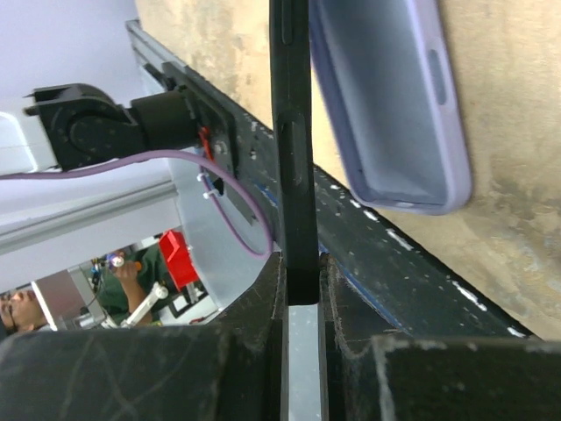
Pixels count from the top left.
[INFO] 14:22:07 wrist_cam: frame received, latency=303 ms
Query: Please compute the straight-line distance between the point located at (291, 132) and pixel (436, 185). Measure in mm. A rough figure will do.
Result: 73 mm
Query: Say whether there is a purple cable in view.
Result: Yes, a purple cable is in view.
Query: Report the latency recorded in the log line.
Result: 303 ms
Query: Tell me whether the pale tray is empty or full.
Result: The part of the tray in view is empty.
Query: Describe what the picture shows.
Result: A long black object is held between dark gripper fingers above a tan speckled surface with a pale tray on it, with black robotic equipment and a cluttered room in the background.
